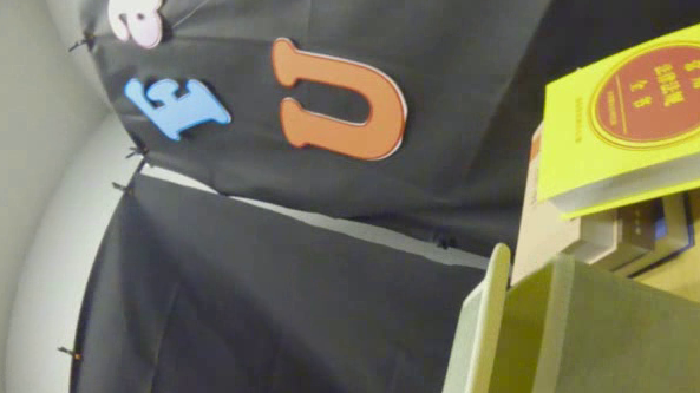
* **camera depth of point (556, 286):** 0.16 m
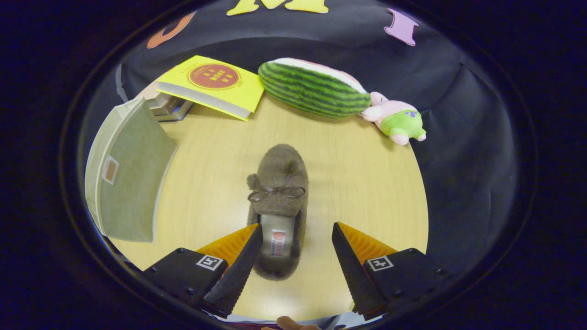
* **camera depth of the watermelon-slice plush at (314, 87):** 0.26 m
